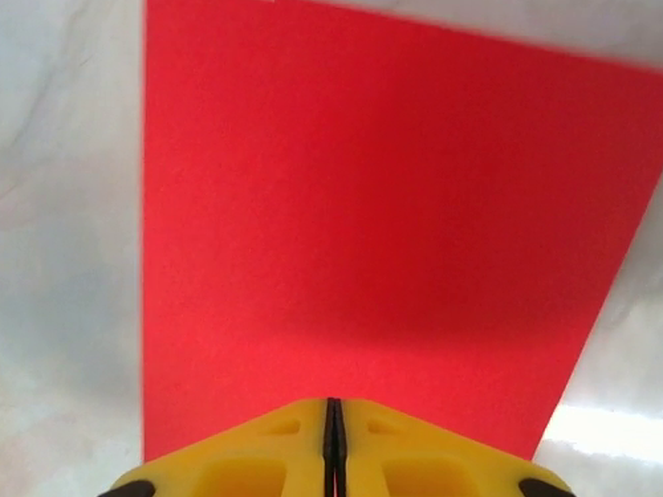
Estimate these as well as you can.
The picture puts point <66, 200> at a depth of 20.3 centimeters.
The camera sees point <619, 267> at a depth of 10.4 centimeters.
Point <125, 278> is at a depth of 19.7 centimeters.
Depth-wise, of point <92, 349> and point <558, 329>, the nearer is point <558, 329>.
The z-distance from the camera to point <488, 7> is 10.5 centimeters.
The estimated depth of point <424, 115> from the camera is 10.7 centimeters.
